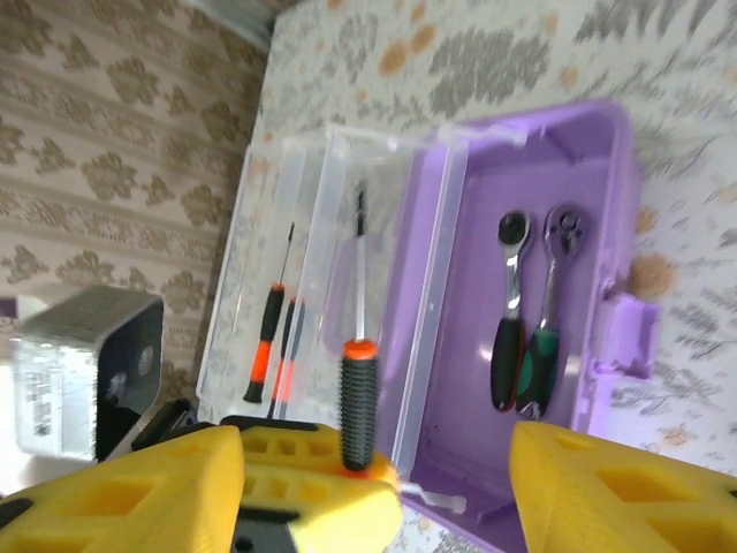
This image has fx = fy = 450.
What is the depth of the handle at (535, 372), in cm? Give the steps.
Physical size ≈ 2.3 cm
Endpoints: (522, 370), (556, 377)
Size in the image = √((556 − 522)² + (377 − 370)²) = 35 px
Distance from the camera = focal length × physical size / size in the image = 450 × 2.3 / 35 = 29.6 cm
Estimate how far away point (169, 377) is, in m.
0.691
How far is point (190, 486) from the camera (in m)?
0.069
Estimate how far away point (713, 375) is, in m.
0.255
